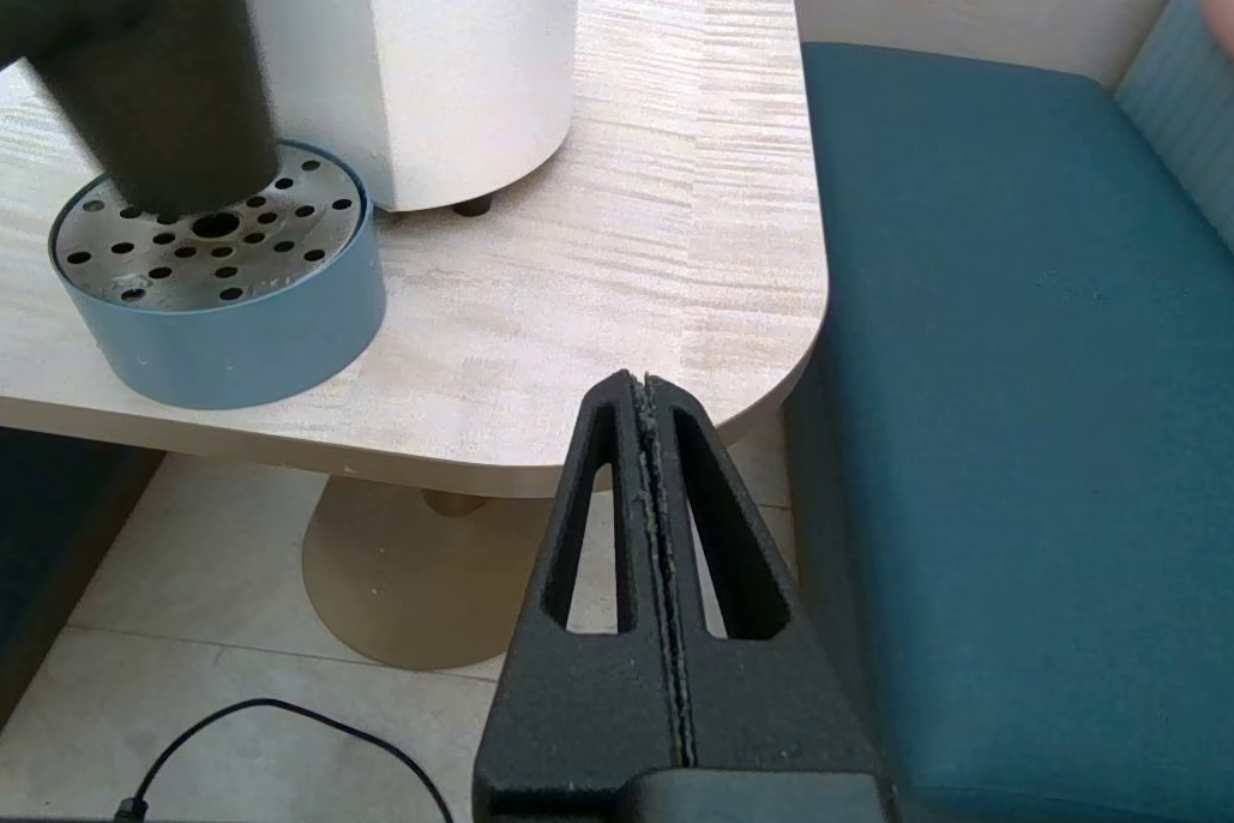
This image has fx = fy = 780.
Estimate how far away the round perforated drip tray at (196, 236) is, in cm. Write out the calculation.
True size ≈ 11.4 cm
Edges: (57, 263), (362, 204)
Size in the image = sqrt((362 - 57)^2 + (263 - 204)^2) = 311 px
Depth = focal length * true size / size in the image = 780 * 11.4 / 311 = 28.6 cm
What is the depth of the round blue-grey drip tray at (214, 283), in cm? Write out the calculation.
True size ≈ 10.9 cm
Edges: (78, 309), (376, 254)
Size in the image = sqrt((376 - 78)^2 + (309 - 254)^2) = 303 px
Depth = focal length * true size / size in the image = 780 * 10.9 / 303 = 28.1 cm
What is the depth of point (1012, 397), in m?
0.736
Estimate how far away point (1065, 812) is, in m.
0.549
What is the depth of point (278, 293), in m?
0.279
